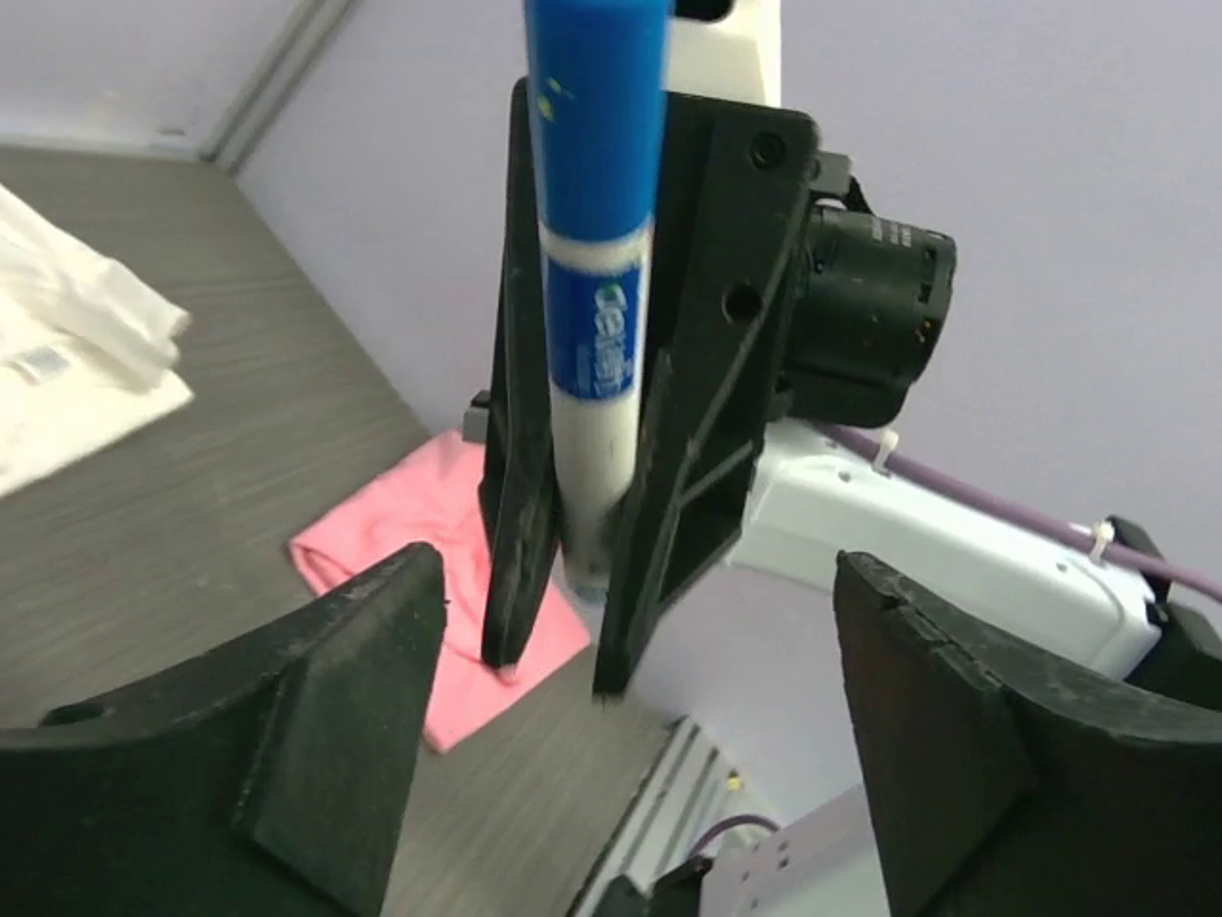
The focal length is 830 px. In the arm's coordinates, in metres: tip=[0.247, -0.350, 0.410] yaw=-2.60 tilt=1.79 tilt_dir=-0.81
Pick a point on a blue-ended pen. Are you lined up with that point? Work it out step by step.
Blue-ended pen: at (598, 39)
Where the gripper would land if lowered straight down: (636, 562)
Error right in the picture ≈ -0.062 m
Error up in the picture ≈ -0.018 m, after correcting for the viewing angle (in raw pixels, the point is above the landing spot)
Picture right, in the arm's axes = (cos(yaw), sin(yaw)) = (cos(-2.60), sin(-2.60)) = (-0.857, -0.516)
Picture up, in the arm's axes = (-sin(yaw), cos(yaw)) = (0.516, -0.857)
Move = error right × picture right + error up × picture up = -0.062 × (-0.857, -0.516) + (-0.018) × (0.516, -0.857) = (0.044, 0.047) m
Target = tip + move = (0.247, -0.350) + (0.044, 0.047) = (0.291, -0.303) m
Length of the move = √(0.044² + 0.047²) = 0.064 m
Lined up (within 0.02 m)? 0.064 ≥ 0.02, so no
